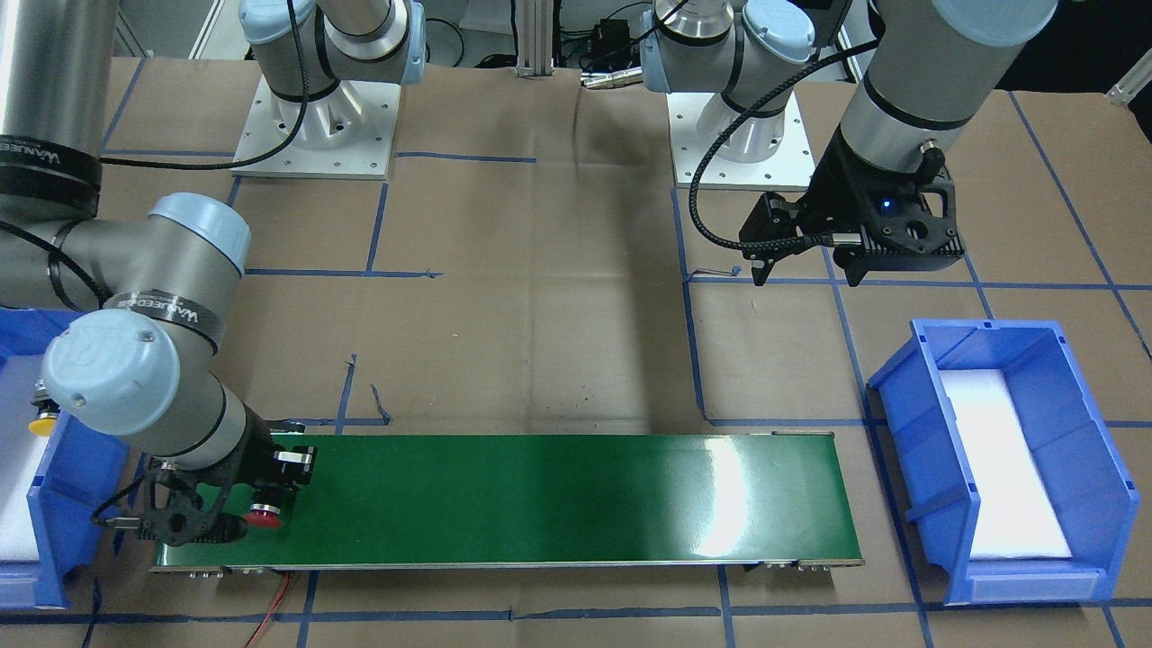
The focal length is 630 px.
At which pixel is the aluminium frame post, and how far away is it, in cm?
(535, 18), 108.9 cm
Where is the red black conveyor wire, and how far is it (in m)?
(286, 577), 0.733 m
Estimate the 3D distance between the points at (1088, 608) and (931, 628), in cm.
20.6
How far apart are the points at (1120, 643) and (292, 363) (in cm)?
110.9
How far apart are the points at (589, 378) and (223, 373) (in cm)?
50.7
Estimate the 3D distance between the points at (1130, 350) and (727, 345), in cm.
62.5
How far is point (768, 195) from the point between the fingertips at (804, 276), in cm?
12.0
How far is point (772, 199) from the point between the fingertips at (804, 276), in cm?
12.0
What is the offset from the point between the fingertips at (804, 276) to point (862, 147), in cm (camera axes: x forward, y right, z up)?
-16.5, -1.9, 7.6
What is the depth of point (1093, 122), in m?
1.22
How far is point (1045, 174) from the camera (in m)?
1.15
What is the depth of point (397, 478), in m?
0.74
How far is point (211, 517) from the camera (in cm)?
52.1
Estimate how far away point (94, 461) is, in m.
0.74
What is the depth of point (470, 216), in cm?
102.8
